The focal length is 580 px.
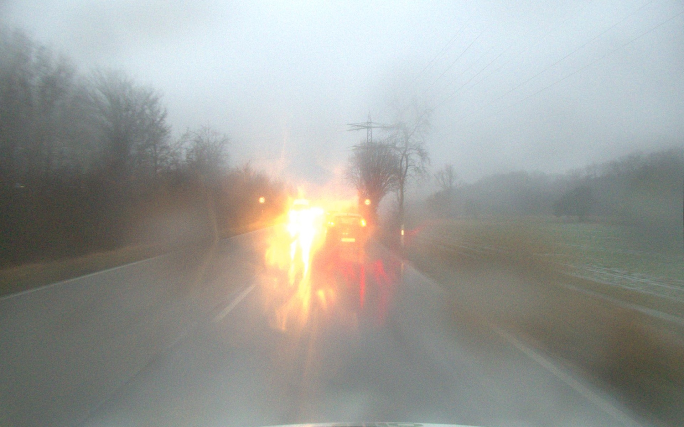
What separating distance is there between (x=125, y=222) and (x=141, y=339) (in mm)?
23010

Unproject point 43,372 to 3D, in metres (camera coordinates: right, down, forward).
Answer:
(-2.90, 1.48, 5.50)

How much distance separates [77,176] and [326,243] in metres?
11.3

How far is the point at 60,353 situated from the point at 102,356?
527mm

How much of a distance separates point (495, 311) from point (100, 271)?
9.67 m

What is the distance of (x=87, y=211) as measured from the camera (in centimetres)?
2429

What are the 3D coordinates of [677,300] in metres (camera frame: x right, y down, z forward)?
(10.35, 2.70, 18.05)

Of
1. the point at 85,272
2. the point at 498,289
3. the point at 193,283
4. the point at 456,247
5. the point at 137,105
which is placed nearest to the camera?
the point at 498,289

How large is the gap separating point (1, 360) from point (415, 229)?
65.2ft

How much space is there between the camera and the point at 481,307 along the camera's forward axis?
9270 mm

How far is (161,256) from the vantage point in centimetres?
1839

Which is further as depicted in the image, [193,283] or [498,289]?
[193,283]

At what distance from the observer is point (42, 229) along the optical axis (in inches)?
745

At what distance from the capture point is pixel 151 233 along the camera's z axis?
30.9 meters

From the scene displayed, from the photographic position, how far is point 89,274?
13068 mm

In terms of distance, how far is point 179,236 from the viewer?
2434 centimetres

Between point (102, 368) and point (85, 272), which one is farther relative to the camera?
point (85, 272)

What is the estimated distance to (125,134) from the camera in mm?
34080

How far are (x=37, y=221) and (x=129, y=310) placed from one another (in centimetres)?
1247

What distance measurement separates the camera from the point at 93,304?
9240 millimetres

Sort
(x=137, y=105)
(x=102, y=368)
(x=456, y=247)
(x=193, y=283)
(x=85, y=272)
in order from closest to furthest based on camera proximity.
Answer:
(x=102, y=368) → (x=193, y=283) → (x=85, y=272) → (x=456, y=247) → (x=137, y=105)

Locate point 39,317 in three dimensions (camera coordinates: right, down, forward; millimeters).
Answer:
(-4373, 1451, 8161)

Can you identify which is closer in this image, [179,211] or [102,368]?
[102,368]
